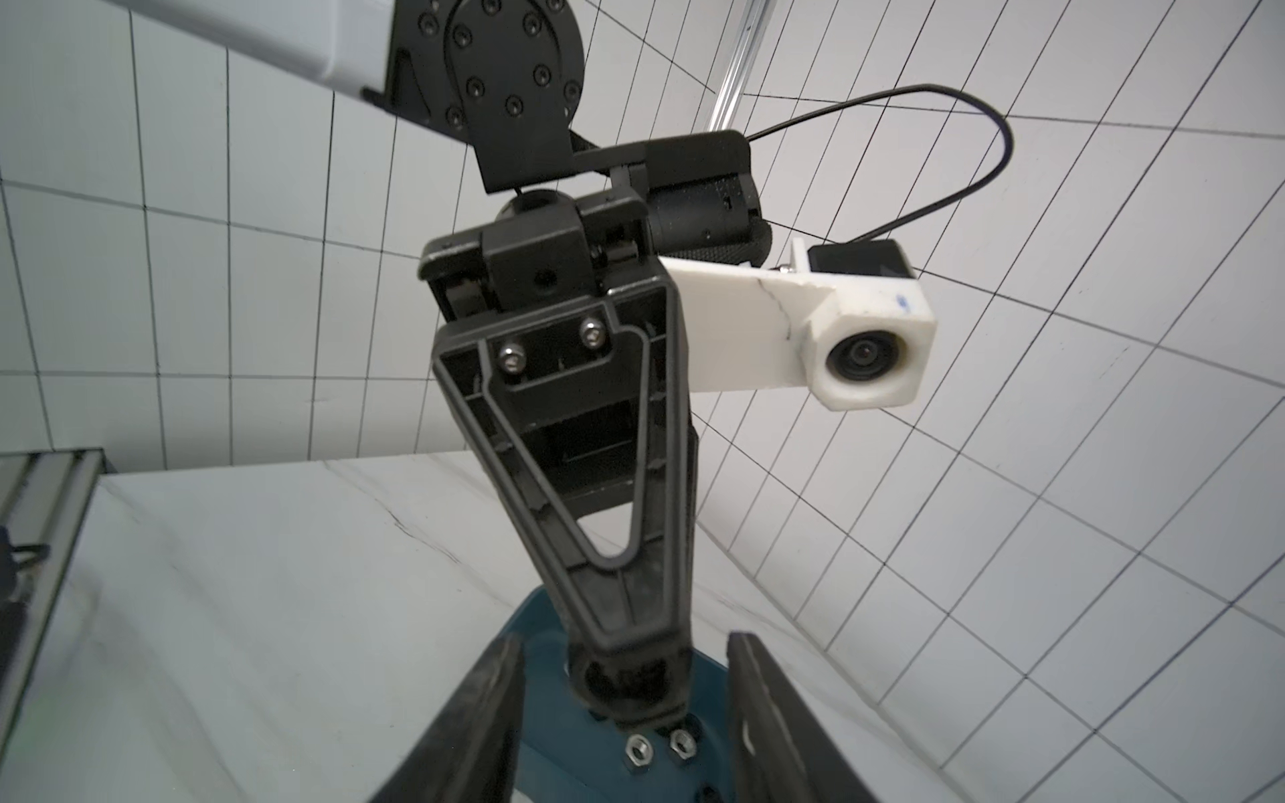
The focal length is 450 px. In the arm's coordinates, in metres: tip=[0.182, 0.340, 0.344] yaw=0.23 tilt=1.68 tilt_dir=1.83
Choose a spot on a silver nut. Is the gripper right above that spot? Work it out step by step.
Silver nut: at (631, 751)
Spot straight below the gripper: (627, 658)
Offset right in the picture ≈ 0.105 m
Offset up in the picture ≈ 0.208 m, after correcting for the viewing angle (in raw pixels, the point is below the landing spot)
Picture right, in the arm's axes = (cos(yaw), sin(yaw)) = (cos(0.23), sin(0.23)) = (0.974, 0.228)
Picture up, in the arm's axes = (-sin(yaw), cos(yaw)) = (-0.228, 0.974)
Move = offset right × picture right + offset up × picture up = 0.105 × (0.974, 0.228) + 0.208 × (-0.228, 0.974) = (0.055, 0.227) m
Goal = tip + move = (0.182, 0.340) + (0.055, 0.227) = (0.237, 0.567) m
Length of the move = √(0.055² + 0.227²) = 0.234 m
Lined up (within 0.02 m)? 0.234 ≥ 0.02, so no
